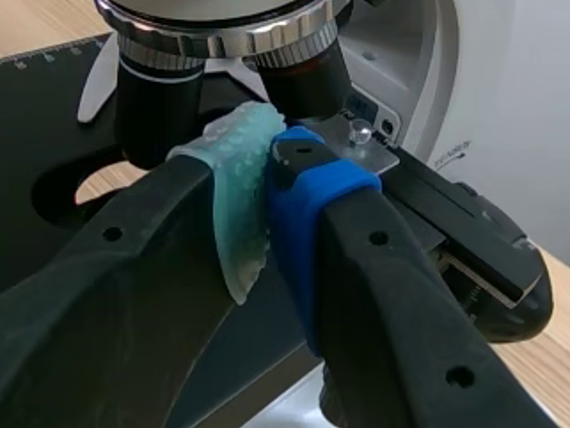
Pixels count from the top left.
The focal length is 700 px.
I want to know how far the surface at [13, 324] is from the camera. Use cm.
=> The range from the camera to the surface at [13, 324] is 7.4 centimetres.
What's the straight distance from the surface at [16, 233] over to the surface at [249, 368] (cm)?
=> The real-world distance between the surface at [16, 233] and the surface at [249, 368] is approximately 6.6 centimetres.
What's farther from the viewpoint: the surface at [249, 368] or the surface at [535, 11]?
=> Of the surface at [249, 368] and the surface at [535, 11], the more remote from the camera is the surface at [535, 11].
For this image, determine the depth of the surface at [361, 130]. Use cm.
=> The depth of the surface at [361, 130] is 23.1 centimetres.
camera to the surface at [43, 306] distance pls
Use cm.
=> The estimated depth of the surface at [43, 306] from the camera is 7.7 centimetres.
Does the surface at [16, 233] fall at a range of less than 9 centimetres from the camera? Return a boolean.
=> false
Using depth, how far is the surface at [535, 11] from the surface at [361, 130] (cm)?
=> As the crow flies, the surface at [535, 11] to the surface at [361, 130] is 110.1 centimetres.
